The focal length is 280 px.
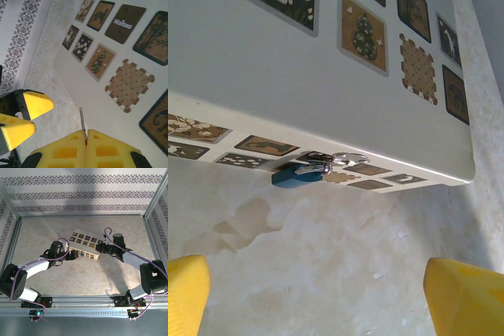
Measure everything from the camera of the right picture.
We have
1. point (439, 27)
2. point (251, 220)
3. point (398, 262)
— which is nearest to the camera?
point (251, 220)

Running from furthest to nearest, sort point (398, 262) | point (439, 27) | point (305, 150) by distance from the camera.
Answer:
1. point (398, 262)
2. point (439, 27)
3. point (305, 150)

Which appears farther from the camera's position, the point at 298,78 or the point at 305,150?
the point at 305,150

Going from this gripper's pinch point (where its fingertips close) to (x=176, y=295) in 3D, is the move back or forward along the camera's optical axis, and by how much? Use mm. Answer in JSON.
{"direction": "back", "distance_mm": 23}

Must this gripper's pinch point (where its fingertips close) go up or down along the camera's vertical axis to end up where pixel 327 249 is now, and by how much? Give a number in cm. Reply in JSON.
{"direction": "down", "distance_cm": 2.8}

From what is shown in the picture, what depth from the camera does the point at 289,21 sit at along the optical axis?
0.116 m

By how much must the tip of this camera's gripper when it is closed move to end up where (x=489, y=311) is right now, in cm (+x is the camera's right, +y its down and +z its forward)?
(4.1, -0.3, -2.9)

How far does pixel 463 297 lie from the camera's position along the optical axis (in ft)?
0.243

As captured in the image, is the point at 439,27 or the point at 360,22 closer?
the point at 360,22

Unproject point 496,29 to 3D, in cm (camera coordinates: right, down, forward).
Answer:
(34.7, -30.1, 62.1)

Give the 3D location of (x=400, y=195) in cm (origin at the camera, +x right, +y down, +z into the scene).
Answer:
(6.6, 2.8, 28.8)

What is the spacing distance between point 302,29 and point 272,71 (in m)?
0.029

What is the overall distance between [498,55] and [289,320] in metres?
0.687

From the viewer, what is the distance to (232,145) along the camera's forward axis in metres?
0.132

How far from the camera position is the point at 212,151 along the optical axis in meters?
0.142

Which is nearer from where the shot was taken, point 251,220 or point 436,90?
point 251,220

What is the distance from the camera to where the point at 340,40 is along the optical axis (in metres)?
0.136

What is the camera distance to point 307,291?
19.2cm

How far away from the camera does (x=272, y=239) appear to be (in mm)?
182

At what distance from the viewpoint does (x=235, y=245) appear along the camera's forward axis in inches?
6.49

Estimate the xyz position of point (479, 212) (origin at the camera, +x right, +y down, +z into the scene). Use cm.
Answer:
(20.4, 6.3, 40.6)

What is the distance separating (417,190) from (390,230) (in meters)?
0.066

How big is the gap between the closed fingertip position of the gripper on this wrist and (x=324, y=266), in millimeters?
120

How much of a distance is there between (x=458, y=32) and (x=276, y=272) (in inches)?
19.92

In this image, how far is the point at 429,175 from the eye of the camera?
18.2cm

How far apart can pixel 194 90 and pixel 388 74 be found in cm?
10.9

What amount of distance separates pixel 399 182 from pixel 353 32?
0.115 metres
